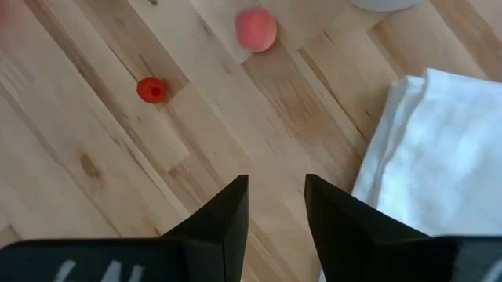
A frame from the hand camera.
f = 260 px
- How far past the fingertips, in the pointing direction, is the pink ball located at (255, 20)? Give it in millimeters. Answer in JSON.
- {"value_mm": 102}
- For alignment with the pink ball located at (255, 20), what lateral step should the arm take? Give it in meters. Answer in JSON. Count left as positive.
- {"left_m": 0.011}
